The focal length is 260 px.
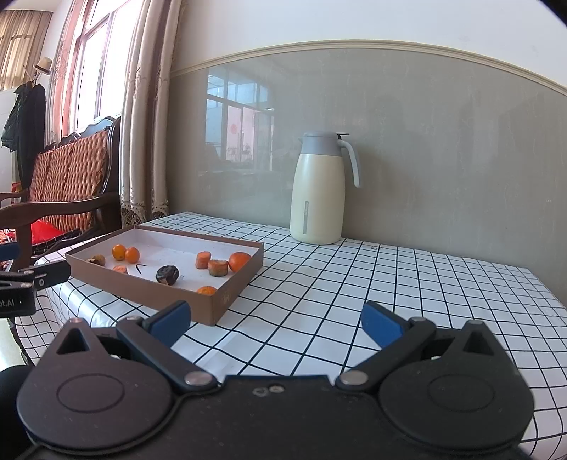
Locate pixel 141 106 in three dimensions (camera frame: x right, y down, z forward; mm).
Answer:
(-490, -485, 761)

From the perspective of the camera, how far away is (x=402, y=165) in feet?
2.00

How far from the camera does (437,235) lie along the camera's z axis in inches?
24.10

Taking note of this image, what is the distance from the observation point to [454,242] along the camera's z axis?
1.952 ft

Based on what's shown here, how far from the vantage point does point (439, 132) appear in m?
0.55

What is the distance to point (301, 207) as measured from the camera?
2.063 feet

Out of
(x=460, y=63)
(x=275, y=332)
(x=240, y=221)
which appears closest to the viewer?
(x=275, y=332)

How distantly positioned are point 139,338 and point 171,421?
3.8 centimetres

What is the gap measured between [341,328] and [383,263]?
10.43 inches

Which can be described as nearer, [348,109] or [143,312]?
[143,312]

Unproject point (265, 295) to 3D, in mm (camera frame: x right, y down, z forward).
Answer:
(-20, 83, 406)

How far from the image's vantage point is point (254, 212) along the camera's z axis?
0.83m

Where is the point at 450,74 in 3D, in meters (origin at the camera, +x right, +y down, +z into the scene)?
(0.454, -0.444, 0.479)

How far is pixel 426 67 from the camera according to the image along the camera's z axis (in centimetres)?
50.3

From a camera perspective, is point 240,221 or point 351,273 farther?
point 240,221

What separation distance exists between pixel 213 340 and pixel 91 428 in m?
0.27

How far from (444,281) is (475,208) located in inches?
10.42

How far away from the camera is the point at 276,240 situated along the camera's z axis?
661mm

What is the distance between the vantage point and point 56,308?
0.36 metres

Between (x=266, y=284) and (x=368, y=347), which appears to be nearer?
(x=368, y=347)

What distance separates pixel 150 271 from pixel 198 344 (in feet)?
0.74

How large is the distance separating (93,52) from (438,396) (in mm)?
2384

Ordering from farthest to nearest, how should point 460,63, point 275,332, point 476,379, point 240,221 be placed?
1. point 240,221
2. point 460,63
3. point 275,332
4. point 476,379
